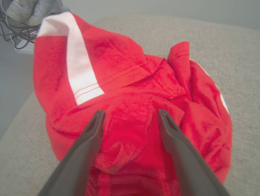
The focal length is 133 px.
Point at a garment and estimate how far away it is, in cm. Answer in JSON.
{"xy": [123, 68], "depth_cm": 14.7}
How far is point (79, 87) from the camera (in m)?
0.131
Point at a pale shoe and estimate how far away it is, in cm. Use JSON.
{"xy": [28, 11], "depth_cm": 79.0}
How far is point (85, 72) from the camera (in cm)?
13.5
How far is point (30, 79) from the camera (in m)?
0.695
